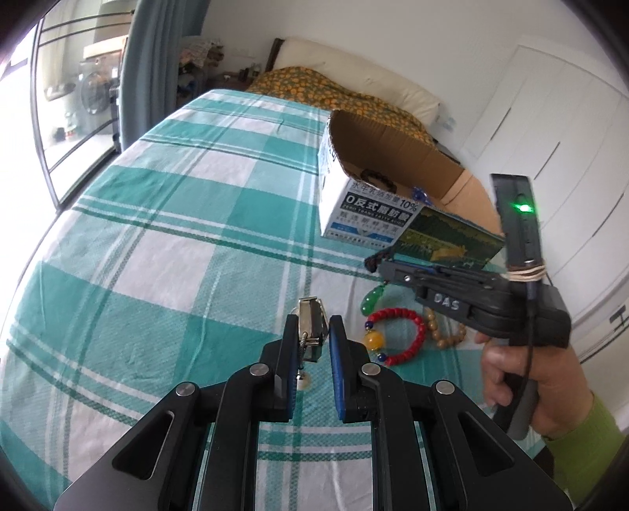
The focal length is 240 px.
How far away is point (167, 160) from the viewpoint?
0.900 ft

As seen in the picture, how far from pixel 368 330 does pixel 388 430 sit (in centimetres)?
16.0

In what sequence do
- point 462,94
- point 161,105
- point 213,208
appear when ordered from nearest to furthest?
point 213,208
point 161,105
point 462,94

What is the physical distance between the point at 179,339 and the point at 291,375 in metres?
0.12

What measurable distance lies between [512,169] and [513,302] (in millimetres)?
2541

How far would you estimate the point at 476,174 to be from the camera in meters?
2.12

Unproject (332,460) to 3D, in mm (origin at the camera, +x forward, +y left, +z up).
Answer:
(130, -15, -144)

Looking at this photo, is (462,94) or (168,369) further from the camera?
(462,94)

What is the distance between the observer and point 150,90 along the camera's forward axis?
1.03 metres

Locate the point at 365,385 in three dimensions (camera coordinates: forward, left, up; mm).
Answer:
(74, -18, -43)

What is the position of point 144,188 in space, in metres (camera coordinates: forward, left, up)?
(0.230, 0.200, 0.085)

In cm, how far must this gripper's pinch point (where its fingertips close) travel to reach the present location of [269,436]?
9.0

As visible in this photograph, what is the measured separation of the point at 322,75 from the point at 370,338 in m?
2.23

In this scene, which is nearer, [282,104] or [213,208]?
[213,208]

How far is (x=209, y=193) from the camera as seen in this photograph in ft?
0.84

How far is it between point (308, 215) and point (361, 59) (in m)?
2.30

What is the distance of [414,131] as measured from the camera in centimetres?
189.6

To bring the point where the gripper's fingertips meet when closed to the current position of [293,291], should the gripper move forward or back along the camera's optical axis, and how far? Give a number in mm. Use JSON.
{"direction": "forward", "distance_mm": 83}

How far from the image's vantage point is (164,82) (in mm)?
1099

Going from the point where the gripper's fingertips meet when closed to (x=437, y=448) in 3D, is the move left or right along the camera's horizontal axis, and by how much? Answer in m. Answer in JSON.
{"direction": "right", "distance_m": 0.037}

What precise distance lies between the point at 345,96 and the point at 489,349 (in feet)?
7.10

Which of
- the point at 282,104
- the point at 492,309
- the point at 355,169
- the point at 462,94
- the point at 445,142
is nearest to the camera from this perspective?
the point at 492,309

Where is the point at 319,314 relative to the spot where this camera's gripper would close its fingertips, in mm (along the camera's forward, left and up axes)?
(-13, -3, 8)

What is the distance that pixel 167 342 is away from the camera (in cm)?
14.9

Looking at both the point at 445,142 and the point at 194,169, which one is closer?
the point at 194,169

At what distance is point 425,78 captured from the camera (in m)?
1.77

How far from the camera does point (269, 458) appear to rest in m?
0.12
